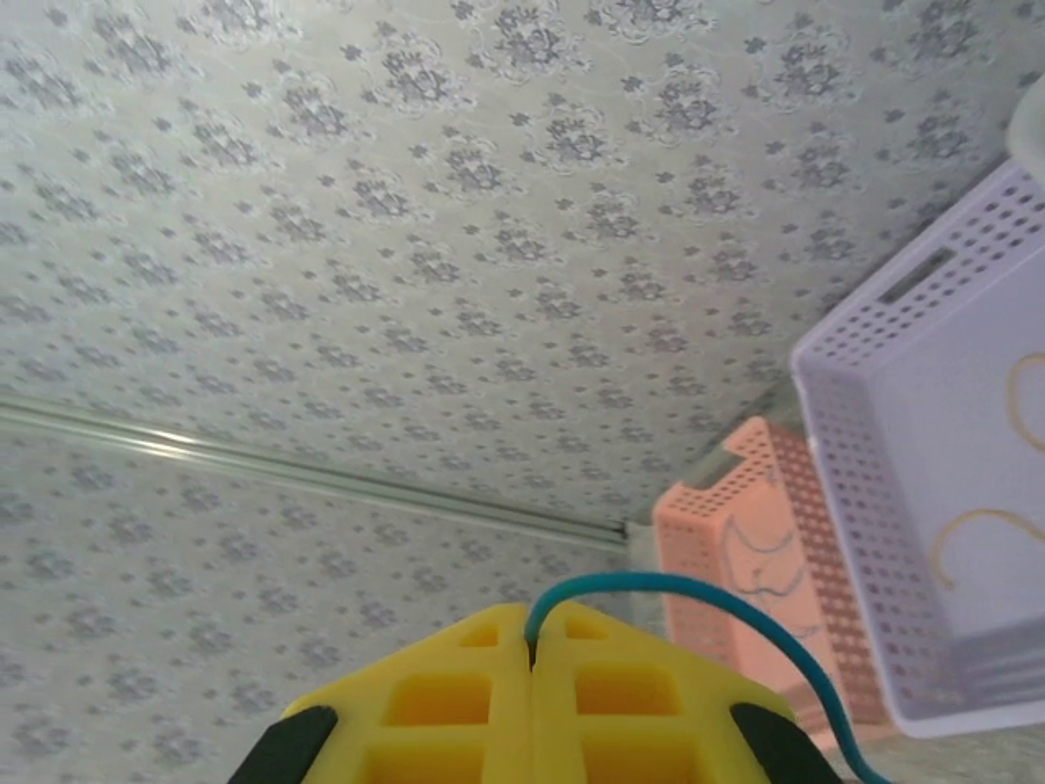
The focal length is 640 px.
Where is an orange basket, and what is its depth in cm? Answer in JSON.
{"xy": [753, 534], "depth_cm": 71.5}
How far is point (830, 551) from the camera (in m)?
0.56
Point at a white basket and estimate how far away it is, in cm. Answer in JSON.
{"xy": [902, 374], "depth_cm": 58.1}
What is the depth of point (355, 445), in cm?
87.7
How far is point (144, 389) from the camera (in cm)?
78.7
